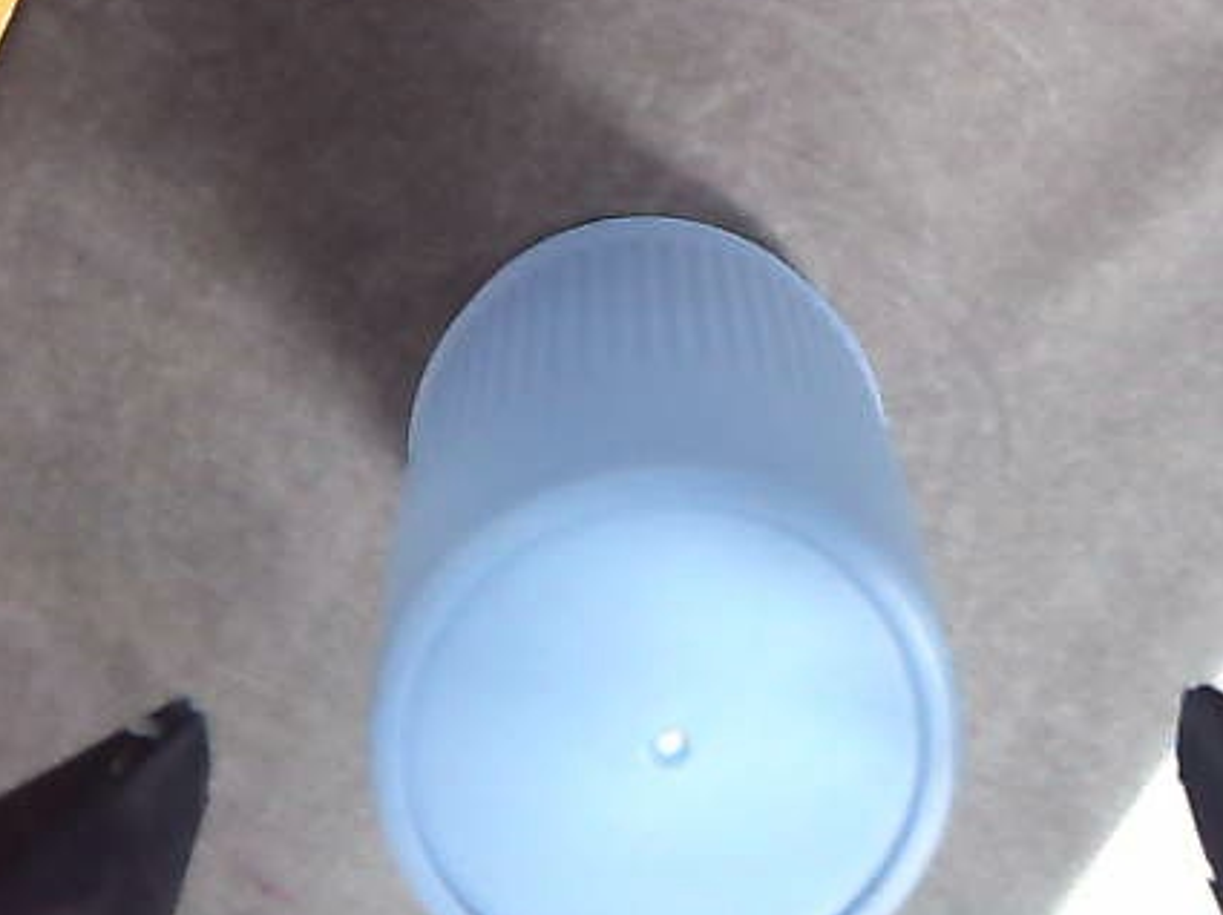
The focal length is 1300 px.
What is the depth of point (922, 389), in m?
0.250
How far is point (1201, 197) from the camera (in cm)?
24.5
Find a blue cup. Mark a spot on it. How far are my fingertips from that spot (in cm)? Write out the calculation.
Where the fingertips would meet: pixel (708, 732), depth ~ 12.3 cm
Blue cup: pixel (666, 706), depth ~ 12.3 cm
Forward = object depth - fingertip depth = 12.3 - 12.3 = 0.0 cm
Right of the fingertips ~ -0.4 cm
Down from the fingertips ~ -0.2 cm
Straight-line distance = sqrt(forward**2 + right**2 + down**2) = sqrt(0.0**2 + (-0.4)**2 + (-0.2)**2) = 0.4 cm
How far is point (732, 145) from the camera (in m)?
0.239
